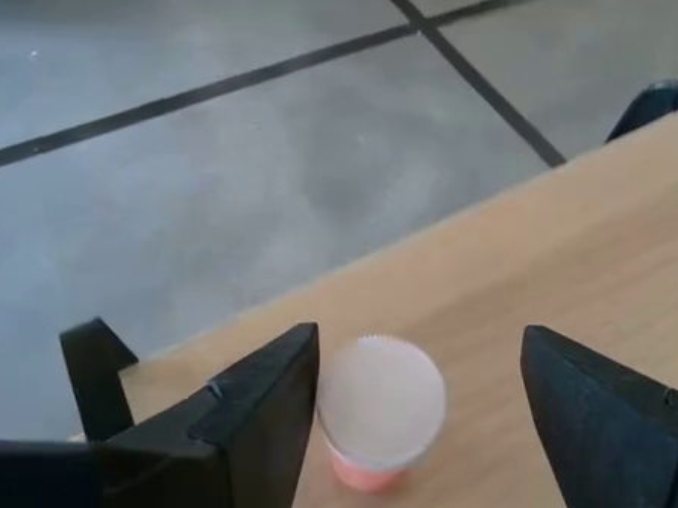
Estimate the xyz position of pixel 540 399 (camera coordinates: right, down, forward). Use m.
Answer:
(0.040, 0.029, 0.093)

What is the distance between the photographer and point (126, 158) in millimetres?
1538

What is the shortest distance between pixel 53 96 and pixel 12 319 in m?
0.80

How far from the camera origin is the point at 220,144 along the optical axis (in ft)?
5.12

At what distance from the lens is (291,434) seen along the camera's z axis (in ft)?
0.28

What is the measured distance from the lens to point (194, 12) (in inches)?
75.94

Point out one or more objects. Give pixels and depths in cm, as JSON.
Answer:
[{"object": "pink bottle", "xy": [379, 411], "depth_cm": 9.6}]

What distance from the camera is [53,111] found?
5.428 feet

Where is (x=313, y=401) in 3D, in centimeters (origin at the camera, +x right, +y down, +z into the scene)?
(-0.5, 2.9, 9.8)

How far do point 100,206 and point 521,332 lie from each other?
4.856ft

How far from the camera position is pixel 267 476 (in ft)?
0.24

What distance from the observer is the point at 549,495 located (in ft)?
0.47

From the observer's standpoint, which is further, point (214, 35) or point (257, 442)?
point (214, 35)

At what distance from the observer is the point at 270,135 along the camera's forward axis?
1.58 m

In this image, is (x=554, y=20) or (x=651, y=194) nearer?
(x=651, y=194)

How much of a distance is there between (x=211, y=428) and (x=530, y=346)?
6.7 cm

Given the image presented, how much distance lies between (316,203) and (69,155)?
2.521 feet

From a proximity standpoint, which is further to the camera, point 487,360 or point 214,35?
point 214,35
